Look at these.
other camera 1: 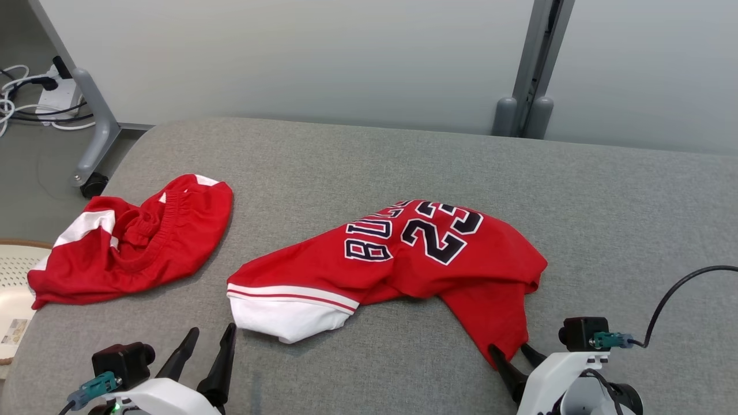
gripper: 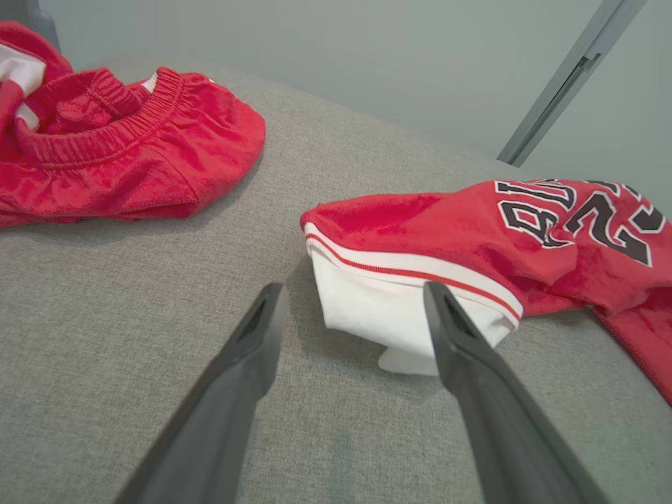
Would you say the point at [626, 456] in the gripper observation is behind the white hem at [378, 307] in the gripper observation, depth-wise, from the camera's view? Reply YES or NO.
YES
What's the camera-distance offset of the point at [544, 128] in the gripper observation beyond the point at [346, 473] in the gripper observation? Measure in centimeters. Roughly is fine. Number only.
51
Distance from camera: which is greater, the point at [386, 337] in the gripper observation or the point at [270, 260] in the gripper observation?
point at [270, 260] in the gripper observation
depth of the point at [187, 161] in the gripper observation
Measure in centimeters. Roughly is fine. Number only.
21
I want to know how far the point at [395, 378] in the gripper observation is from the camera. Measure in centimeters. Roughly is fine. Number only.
19
